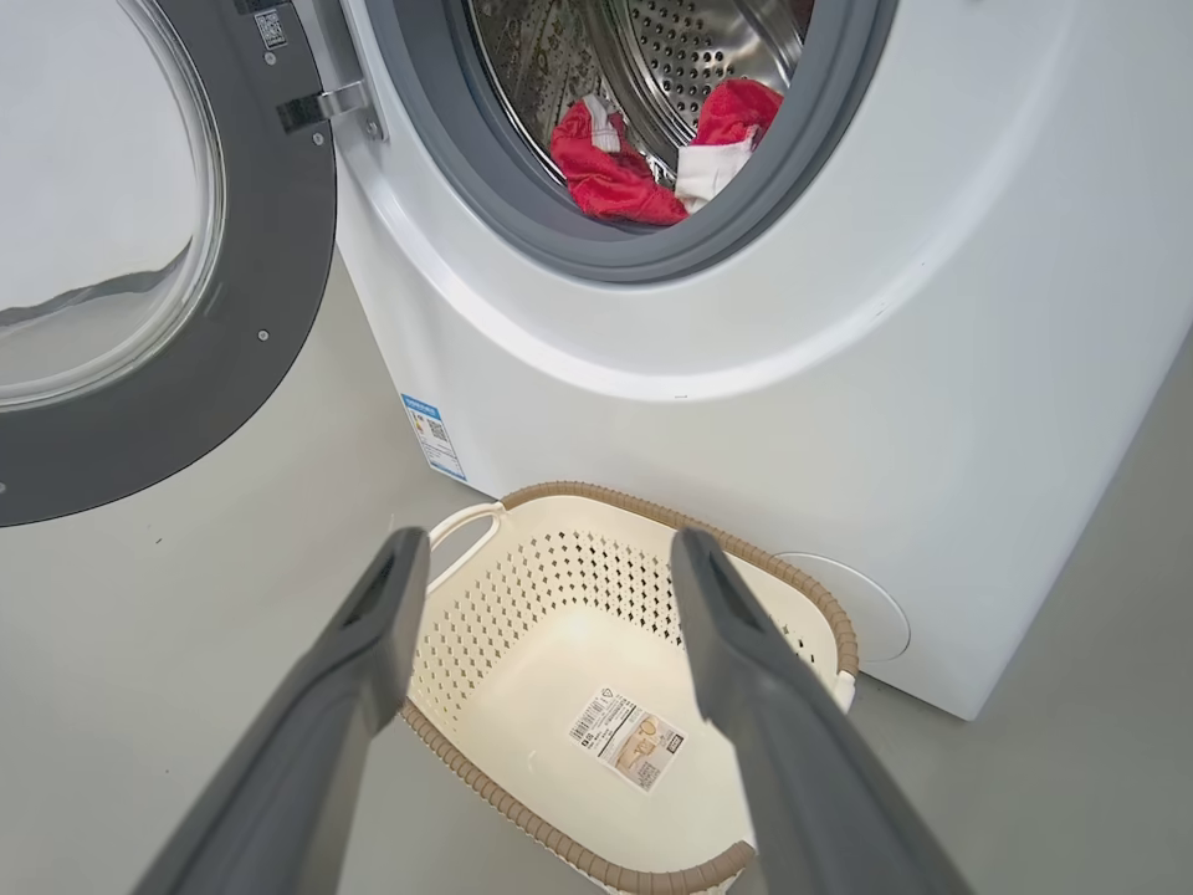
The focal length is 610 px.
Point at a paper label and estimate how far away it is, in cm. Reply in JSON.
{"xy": [626, 737], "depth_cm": 47.0}
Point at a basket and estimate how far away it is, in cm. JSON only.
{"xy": [549, 706], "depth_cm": 50.6}
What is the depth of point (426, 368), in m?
0.62
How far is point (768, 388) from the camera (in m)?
0.36
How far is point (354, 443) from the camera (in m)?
0.88
